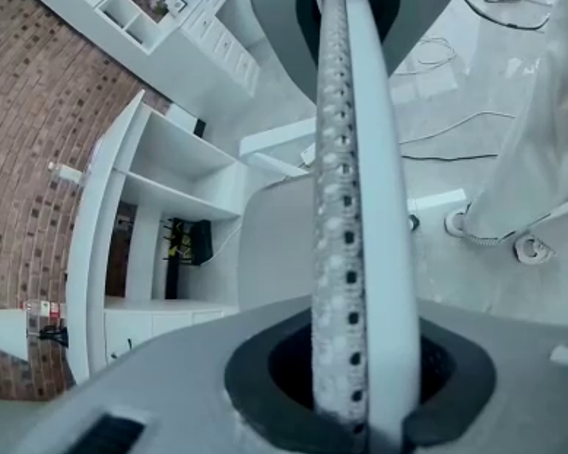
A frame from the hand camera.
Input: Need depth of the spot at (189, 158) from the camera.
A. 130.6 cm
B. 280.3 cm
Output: A.
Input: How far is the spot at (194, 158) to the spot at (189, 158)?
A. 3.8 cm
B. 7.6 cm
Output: A.
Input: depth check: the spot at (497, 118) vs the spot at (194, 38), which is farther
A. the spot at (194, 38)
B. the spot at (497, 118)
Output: A.
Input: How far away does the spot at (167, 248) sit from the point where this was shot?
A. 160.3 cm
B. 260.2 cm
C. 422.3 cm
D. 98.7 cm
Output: A.
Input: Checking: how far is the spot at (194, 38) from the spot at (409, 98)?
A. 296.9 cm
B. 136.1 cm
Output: B.
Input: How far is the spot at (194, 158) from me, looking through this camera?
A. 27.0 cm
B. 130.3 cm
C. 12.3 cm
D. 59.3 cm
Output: B.
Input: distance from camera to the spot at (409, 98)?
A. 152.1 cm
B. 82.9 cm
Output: B.
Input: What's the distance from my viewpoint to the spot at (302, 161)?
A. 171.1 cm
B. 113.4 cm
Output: B.
